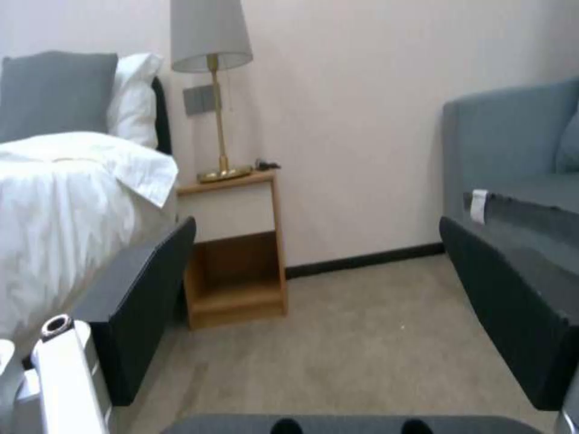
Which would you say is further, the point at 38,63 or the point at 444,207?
the point at 444,207

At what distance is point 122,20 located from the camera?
1327 mm

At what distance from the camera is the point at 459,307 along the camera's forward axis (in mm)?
1083

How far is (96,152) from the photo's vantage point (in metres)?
0.836

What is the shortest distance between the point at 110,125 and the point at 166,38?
431 mm

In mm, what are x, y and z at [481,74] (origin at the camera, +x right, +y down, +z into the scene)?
(911, -527, 1397)

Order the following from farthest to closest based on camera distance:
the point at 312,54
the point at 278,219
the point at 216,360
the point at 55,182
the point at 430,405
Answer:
1. the point at 312,54
2. the point at 278,219
3. the point at 216,360
4. the point at 430,405
5. the point at 55,182

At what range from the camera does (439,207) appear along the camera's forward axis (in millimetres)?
1490

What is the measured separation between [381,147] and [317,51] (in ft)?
1.509

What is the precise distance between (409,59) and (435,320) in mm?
906

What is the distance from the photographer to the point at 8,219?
1.606ft

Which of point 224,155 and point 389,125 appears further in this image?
point 389,125

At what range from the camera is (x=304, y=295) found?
4.412 feet

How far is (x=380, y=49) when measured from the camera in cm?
137.2

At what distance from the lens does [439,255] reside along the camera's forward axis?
1.499 meters

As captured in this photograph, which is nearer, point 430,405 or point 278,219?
point 430,405

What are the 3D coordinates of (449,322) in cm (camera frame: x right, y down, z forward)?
(54.9, 26.4, 101.9)

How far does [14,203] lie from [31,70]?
30.55 inches

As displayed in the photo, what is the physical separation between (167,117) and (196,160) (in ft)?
0.643

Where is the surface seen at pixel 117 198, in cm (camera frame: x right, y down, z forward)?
(-46.8, -4.7, 79.3)

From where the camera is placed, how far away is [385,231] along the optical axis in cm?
150.0

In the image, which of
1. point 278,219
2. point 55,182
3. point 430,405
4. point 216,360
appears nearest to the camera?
point 55,182

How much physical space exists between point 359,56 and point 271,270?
86.9cm
